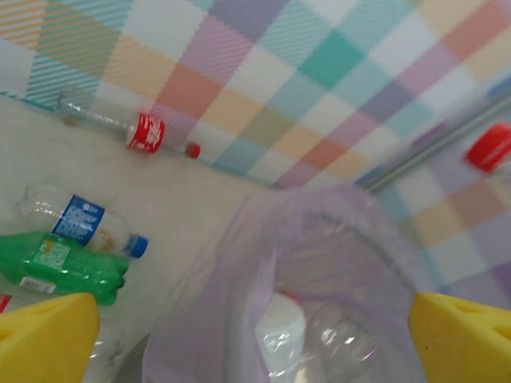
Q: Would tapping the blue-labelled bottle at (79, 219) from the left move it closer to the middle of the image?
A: yes
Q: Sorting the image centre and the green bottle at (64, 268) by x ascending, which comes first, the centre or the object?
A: the object
